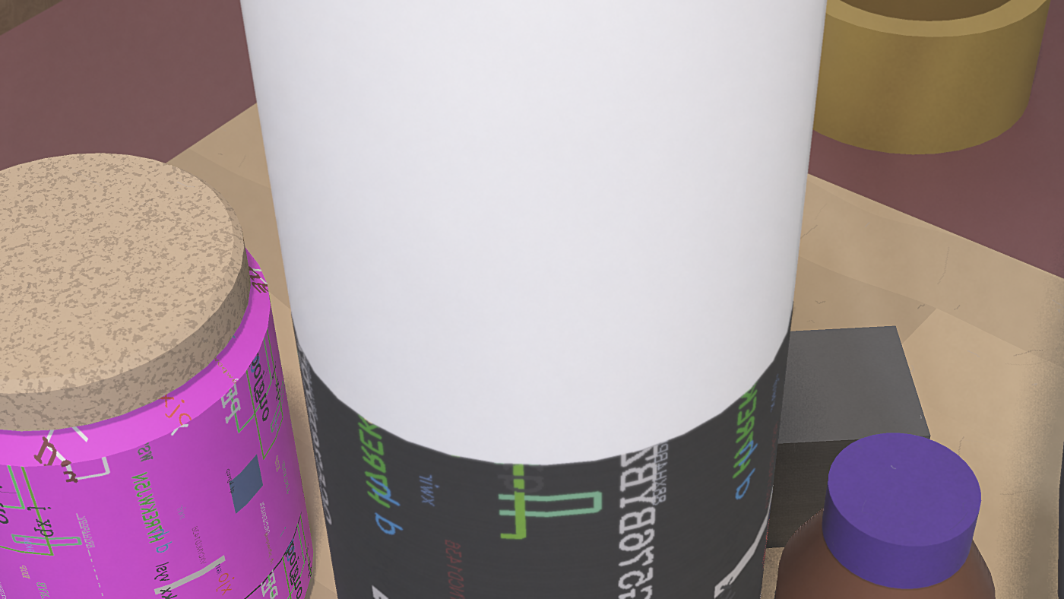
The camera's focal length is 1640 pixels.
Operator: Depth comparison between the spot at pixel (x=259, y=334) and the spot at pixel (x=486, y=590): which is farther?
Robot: The farther one is the spot at pixel (x=259, y=334).
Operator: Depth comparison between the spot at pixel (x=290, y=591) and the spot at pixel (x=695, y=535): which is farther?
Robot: The farther one is the spot at pixel (x=290, y=591).
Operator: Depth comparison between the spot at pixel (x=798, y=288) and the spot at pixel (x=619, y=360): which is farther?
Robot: The farther one is the spot at pixel (x=798, y=288).
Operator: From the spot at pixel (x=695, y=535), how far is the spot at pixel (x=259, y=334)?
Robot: 5.1in or so.
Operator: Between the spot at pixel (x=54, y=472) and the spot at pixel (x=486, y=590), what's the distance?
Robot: They're about 4.4in apart.
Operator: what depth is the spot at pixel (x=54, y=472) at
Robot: 13.5in from the camera.
